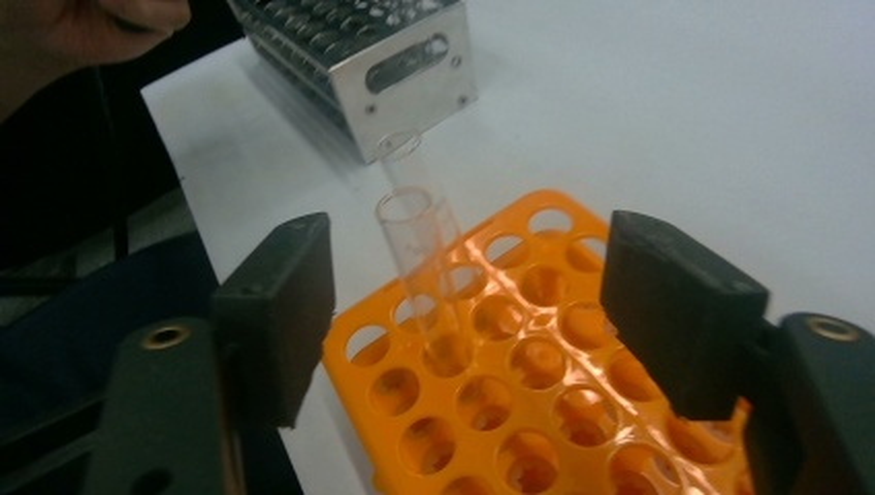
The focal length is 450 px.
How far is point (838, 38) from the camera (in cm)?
29.4
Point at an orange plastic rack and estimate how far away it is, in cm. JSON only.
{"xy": [552, 421], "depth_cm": 13.8}
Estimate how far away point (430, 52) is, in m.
0.298
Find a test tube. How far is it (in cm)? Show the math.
Pixel: (405, 209)
Opposite edges: (405, 288), (448, 273)
Size in the image = sqrt((448 - 405)^2 + (288 - 273)^2) = 46 px
Real size: about 1.3 cm
Distance from the camera = focal length * real size / size in the image = 450 * 1.3 / 46 = 12.7 cm
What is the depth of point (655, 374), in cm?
8.5
